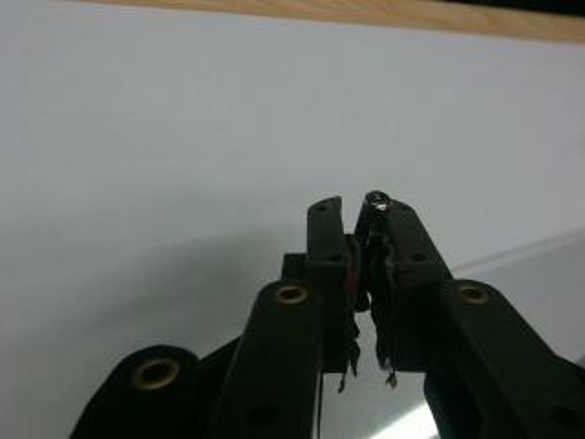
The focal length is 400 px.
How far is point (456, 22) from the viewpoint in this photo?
348 millimetres

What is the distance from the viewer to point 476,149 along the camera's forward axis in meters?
0.223

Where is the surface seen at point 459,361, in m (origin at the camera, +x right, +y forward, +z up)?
(0.027, 0.062, -0.023)

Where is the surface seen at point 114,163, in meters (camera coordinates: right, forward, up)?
(-0.066, 0.152, 0.021)

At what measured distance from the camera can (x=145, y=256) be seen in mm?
136

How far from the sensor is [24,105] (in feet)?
0.508

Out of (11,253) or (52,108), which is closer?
(11,253)

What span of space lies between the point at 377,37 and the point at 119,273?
21.7 cm

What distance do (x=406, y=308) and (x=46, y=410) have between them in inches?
3.78

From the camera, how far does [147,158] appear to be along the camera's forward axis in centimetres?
15.7

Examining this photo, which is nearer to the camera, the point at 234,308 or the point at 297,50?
the point at 234,308

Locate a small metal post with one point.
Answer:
(377, 198)

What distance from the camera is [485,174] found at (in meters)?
0.212

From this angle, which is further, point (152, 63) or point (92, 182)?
point (152, 63)

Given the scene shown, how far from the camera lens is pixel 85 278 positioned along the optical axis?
0.127 metres

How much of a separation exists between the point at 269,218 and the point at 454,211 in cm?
9.4

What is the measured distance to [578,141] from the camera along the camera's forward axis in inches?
10.33

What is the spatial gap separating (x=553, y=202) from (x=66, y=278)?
0.779 feet
